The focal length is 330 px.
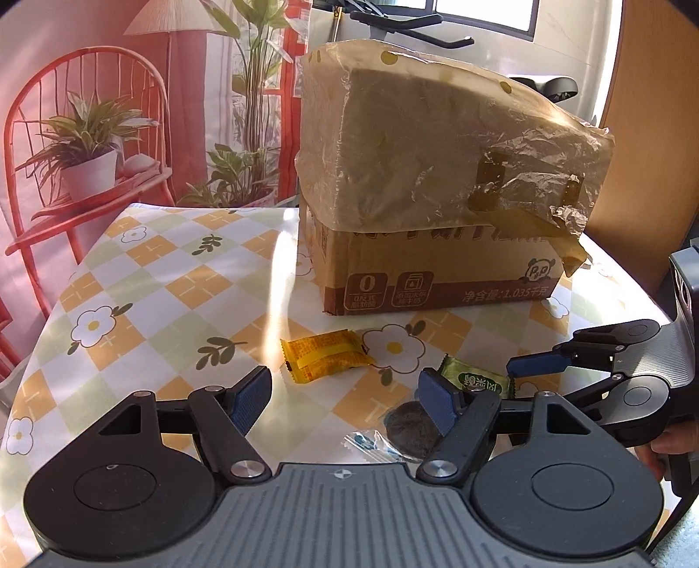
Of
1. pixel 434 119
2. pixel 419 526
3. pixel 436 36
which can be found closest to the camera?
pixel 419 526

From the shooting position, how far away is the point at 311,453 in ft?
0.665

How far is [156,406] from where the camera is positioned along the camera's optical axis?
0.082 m

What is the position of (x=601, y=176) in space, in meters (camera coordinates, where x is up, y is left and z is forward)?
(0.124, -0.266, 0.242)

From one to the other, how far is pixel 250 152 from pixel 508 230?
32.79 inches

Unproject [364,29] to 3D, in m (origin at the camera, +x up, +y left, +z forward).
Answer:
(1.221, -0.091, 1.124)

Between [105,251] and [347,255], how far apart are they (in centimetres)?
33.1

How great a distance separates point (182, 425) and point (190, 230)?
366 millimetres

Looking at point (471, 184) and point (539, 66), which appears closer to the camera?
point (471, 184)

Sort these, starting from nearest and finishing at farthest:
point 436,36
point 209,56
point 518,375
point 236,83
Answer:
point 518,375, point 209,56, point 236,83, point 436,36

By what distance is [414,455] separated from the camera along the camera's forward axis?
0.676 feet

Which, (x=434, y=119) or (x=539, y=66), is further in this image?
(x=539, y=66)

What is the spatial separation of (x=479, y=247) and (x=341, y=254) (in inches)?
4.93

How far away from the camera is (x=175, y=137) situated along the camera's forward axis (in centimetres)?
64.8

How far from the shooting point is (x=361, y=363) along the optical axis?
25.6 cm

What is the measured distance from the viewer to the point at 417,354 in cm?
27.8

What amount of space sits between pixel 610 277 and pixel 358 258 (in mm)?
481

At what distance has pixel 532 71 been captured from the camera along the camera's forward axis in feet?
2.785

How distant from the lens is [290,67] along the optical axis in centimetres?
81.2

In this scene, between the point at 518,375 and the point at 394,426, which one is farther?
the point at 518,375

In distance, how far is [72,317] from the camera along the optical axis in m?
0.256

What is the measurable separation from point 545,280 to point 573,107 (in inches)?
40.43

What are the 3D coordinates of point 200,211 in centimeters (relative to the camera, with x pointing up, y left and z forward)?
(12.7, 21.5, 44.6)
